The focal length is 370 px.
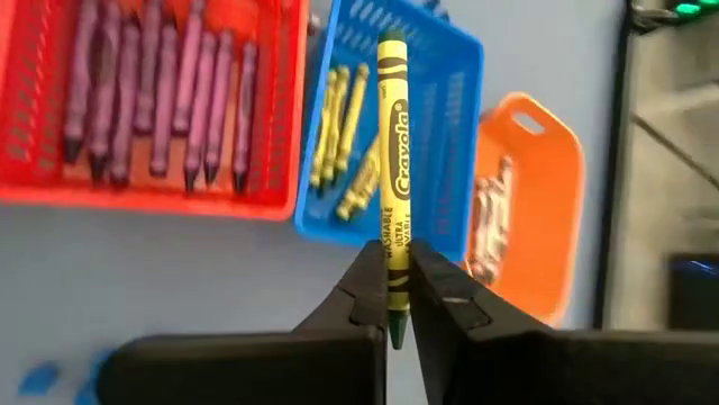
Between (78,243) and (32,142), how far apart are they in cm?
5.3

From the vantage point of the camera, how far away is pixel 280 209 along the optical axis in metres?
0.170

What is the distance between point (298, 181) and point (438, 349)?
0.404 ft

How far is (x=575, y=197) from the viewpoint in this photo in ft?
0.946

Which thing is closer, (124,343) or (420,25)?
(124,343)

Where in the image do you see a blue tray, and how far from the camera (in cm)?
(451,124), 25.6 cm

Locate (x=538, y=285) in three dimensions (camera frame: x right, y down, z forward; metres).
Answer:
(0.140, 0.064, 0.284)

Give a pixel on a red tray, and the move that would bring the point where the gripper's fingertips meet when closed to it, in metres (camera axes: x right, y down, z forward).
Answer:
(169,201), offset (-0.087, -0.019, 0.038)

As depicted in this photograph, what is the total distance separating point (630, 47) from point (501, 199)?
0.324 meters

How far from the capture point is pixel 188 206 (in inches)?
5.90

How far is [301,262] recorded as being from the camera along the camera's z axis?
231 mm

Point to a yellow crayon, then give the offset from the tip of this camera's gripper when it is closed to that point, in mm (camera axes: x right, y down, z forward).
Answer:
(392,169), offset (-2, -27, -12)

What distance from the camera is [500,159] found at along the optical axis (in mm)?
328

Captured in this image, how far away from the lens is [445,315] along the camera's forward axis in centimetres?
6.7

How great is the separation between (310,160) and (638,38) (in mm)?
512

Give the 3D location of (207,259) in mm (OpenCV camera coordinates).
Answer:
(-85, 31, 204)

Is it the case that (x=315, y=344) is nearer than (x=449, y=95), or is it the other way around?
(x=315, y=344)

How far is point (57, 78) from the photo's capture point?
0.532ft

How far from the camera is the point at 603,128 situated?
433 mm

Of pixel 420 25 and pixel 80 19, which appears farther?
pixel 420 25

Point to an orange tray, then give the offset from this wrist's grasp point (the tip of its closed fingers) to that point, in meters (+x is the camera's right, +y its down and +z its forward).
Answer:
[539,203], offset (0.143, -0.019, 0.201)
